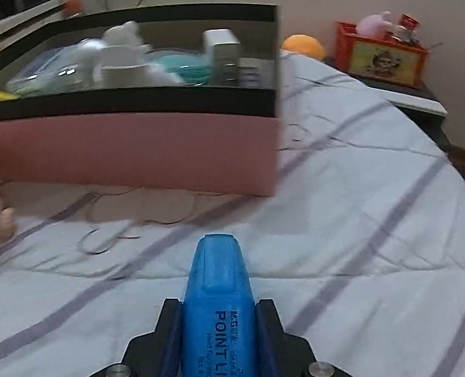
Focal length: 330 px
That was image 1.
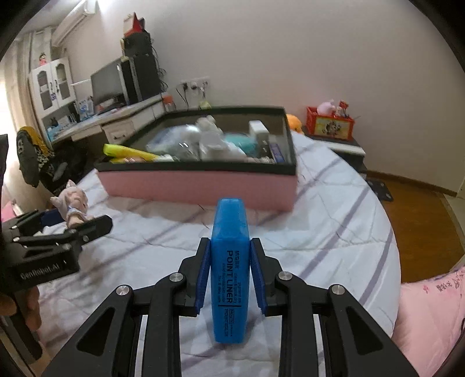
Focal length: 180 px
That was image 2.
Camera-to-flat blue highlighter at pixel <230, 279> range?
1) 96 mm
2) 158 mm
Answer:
1
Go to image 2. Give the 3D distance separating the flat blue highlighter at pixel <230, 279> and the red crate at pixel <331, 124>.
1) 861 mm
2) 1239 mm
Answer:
2
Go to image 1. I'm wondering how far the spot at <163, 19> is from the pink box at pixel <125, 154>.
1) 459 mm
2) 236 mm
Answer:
2
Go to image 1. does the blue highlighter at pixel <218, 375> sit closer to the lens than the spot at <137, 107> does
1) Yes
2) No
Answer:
1
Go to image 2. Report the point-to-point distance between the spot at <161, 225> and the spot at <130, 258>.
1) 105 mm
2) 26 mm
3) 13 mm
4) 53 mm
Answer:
4
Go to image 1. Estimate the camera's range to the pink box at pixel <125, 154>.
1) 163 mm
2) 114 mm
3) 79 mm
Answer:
1
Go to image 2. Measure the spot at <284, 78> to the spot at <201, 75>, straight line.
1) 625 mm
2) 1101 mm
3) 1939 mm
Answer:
1
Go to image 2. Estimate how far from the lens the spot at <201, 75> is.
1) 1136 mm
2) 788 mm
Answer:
1
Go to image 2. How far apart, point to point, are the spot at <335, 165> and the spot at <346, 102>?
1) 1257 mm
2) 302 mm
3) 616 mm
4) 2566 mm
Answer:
1
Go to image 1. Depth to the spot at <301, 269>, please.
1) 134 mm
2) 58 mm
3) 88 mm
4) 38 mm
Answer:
1
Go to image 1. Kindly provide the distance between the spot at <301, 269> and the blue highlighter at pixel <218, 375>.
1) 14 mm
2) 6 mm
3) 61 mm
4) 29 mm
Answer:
3
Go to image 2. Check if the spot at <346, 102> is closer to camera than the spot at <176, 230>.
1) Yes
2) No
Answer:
2
